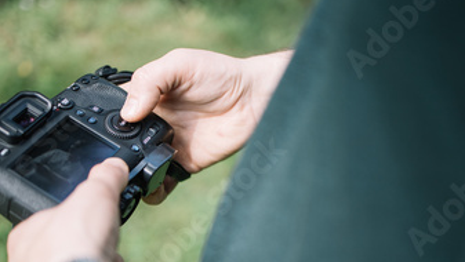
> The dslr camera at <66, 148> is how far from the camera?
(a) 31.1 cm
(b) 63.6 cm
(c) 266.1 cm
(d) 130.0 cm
(b) 63.6 cm
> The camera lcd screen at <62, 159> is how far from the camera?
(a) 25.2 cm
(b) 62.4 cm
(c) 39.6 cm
(b) 62.4 cm
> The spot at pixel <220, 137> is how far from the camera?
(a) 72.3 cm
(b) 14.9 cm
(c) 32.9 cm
(a) 72.3 cm
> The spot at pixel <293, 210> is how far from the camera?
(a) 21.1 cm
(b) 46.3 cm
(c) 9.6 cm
(b) 46.3 cm
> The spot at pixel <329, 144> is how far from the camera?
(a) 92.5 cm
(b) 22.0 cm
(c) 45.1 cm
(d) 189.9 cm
(c) 45.1 cm
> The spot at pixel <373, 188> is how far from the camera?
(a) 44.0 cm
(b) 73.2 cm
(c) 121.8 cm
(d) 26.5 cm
(a) 44.0 cm
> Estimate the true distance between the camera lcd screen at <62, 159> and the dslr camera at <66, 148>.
1.4 cm
